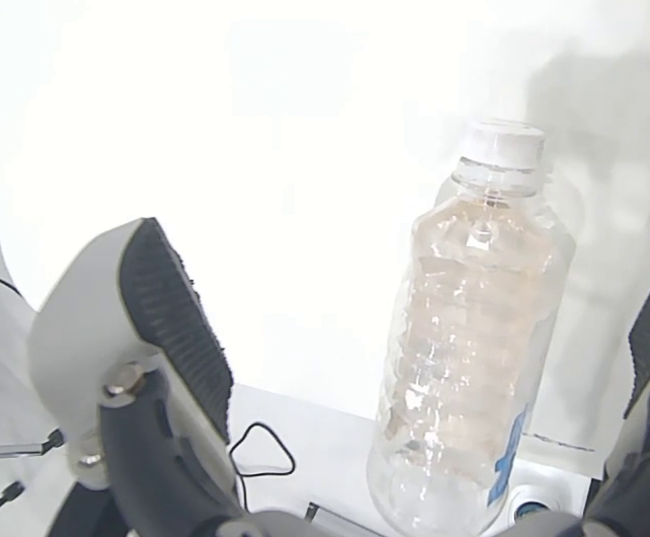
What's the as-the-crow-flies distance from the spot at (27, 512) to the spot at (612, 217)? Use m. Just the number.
2.217
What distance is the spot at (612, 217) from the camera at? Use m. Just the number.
0.182
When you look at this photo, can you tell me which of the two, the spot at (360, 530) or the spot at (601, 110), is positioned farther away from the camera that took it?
spot at (360, 530)
